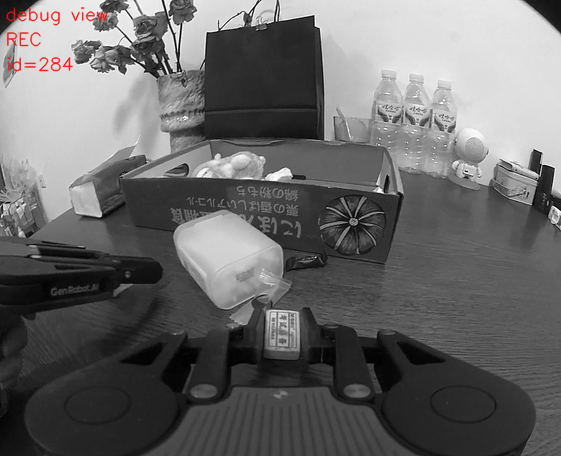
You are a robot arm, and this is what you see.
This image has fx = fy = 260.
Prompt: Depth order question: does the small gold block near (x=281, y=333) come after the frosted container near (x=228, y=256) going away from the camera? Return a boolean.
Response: False

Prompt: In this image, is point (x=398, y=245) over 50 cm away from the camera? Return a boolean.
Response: False

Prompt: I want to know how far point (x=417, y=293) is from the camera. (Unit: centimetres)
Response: Looks like 19.8 cm.

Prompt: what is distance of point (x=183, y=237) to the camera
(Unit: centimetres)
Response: Around 21.1 cm.

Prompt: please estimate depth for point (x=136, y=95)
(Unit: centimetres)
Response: It's 63.0 cm away.

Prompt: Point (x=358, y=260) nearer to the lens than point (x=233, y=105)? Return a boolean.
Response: True

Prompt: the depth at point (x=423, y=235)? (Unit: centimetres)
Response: Around 27.8 cm.

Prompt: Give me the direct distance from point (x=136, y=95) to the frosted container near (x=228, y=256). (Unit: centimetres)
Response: That's roughly 79.6 cm.

